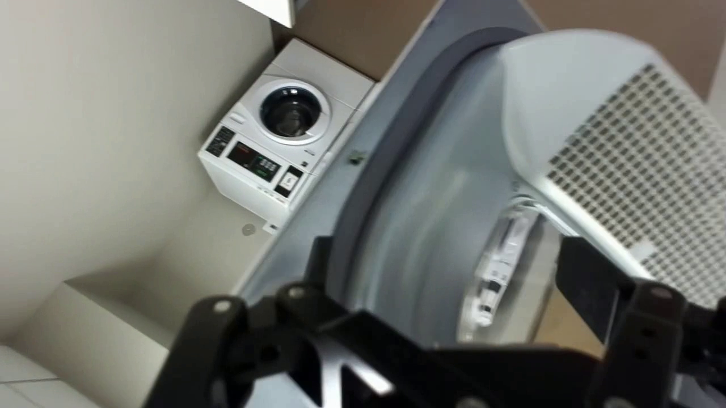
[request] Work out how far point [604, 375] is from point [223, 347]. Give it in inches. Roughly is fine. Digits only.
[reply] 3
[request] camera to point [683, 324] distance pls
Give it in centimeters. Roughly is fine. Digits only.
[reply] 11
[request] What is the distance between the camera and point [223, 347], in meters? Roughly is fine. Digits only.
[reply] 0.09
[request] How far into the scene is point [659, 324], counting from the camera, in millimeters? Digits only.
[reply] 95
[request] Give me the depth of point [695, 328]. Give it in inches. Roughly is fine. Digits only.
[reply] 4
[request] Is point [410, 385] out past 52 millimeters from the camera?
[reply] yes
